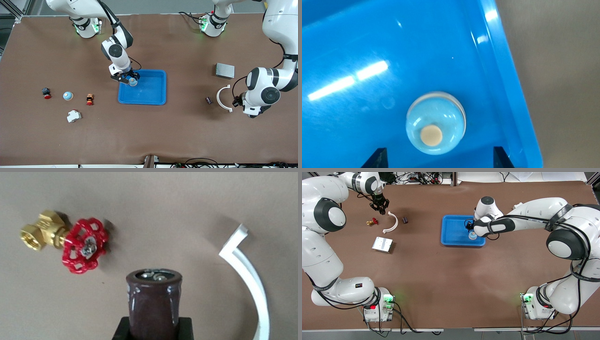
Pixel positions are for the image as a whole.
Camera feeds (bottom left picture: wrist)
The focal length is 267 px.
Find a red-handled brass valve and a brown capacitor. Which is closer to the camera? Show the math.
Red-handled brass valve: at (68, 241), depth ~ 21.4 cm
Brown capacitor: at (153, 338), depth ~ 13.8 cm
Comparison: 13.8 < 21.4
Closer: brown capacitor
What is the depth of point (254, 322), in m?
0.238
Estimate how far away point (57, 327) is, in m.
0.298
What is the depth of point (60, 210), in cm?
26.5
